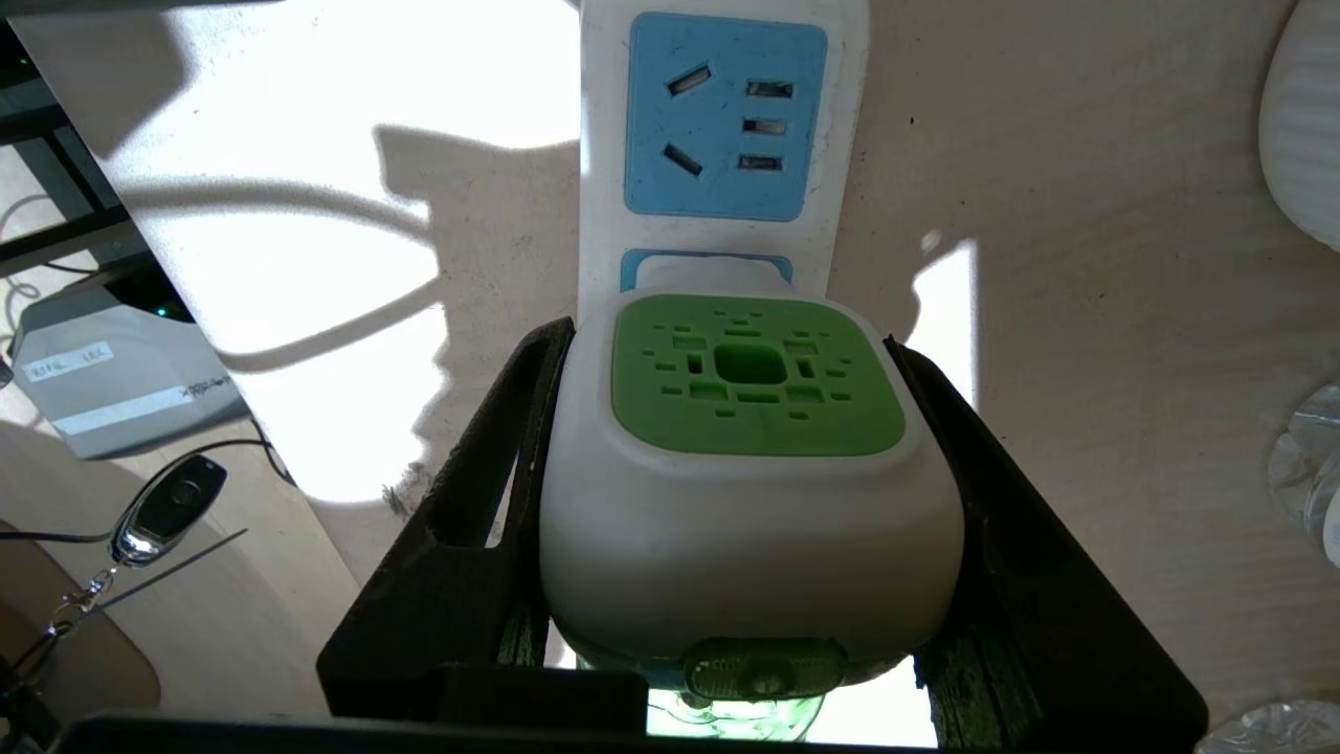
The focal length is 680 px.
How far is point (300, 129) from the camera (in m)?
0.151
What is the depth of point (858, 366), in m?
0.093
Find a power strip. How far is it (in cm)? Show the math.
Pixel: (722, 137)
Edges: (581, 158), (847, 161)
Size in the image = √((847 − 581)² + (161 − 158)²) = 266 px
True size ≈ 5.7 cm
Depth = focal length × true size ÷ size in the image = 680 × 5.7 ÷ 266 = 14.6 cm
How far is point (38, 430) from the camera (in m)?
1.088
